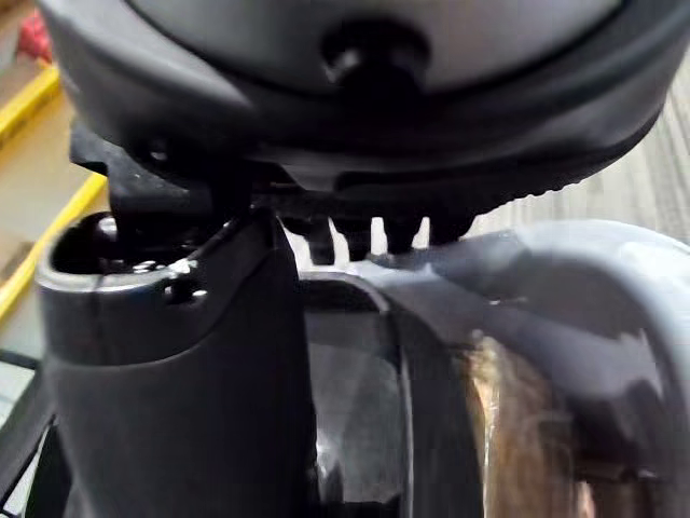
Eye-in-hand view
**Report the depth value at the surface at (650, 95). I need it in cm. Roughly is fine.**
Roughly 6 cm.

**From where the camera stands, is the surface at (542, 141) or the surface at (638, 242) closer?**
The surface at (542, 141).

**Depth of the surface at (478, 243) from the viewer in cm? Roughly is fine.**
I'd estimate 11 cm.

